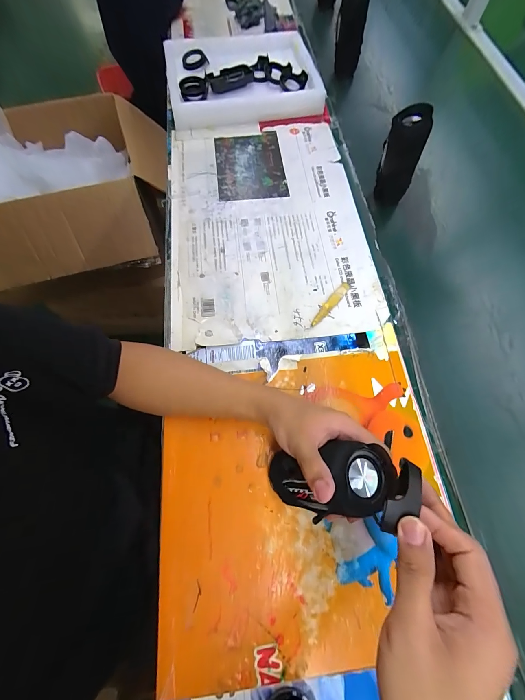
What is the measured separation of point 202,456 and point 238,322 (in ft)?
0.699

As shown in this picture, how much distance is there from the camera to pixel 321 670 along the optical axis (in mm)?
319

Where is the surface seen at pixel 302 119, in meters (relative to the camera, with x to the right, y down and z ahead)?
(0.097, -0.551, 0.692)

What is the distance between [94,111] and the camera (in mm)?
886

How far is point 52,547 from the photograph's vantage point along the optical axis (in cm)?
32.8

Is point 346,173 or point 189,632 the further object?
point 346,173

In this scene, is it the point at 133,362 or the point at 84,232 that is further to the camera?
the point at 84,232

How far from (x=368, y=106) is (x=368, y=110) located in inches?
0.64

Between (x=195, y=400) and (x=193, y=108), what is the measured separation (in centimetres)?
68.5

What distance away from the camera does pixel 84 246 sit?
731mm

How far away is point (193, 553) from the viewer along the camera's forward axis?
0.359m

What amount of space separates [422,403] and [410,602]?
295mm

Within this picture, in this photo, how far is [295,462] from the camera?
0.310 meters

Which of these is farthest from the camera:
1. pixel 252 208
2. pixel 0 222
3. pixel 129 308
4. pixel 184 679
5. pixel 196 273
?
pixel 129 308

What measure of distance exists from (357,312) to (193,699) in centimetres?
52.9

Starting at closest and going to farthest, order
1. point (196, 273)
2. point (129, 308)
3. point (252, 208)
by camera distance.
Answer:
point (196, 273), point (252, 208), point (129, 308)

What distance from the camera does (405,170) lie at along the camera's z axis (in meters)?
0.545

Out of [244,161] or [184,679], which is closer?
[184,679]

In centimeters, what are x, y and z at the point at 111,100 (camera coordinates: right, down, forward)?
(-44.0, -72.7, 84.5)

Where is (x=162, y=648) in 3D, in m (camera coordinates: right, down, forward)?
(-0.111, 0.334, 0.324)

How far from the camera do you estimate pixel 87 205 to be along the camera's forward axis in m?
0.706

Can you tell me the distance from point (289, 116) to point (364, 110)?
0.811ft

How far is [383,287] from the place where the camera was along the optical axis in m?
0.513
